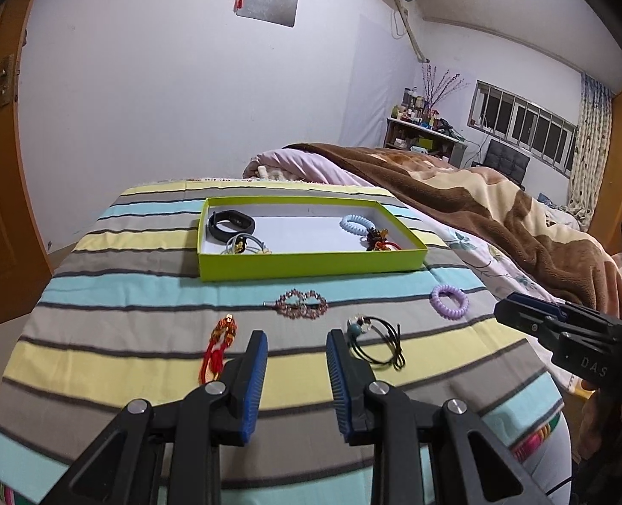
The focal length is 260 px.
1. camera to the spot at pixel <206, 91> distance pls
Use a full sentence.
Relative to the camera, the spot at pixel <206, 91> sits at a depth of 42.2 inches.
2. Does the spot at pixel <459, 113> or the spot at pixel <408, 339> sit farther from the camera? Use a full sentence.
Looking at the spot at pixel <459, 113> and the spot at pixel <408, 339>, the one further back is the spot at pixel <459, 113>.
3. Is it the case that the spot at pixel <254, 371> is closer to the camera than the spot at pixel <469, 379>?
yes
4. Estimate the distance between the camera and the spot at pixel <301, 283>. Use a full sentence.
The depth at the spot at pixel <301, 283> is 10.8 inches.
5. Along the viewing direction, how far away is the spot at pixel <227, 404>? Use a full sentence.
The spot at pixel <227, 404> lies at roughly 2.7 inches from the camera.
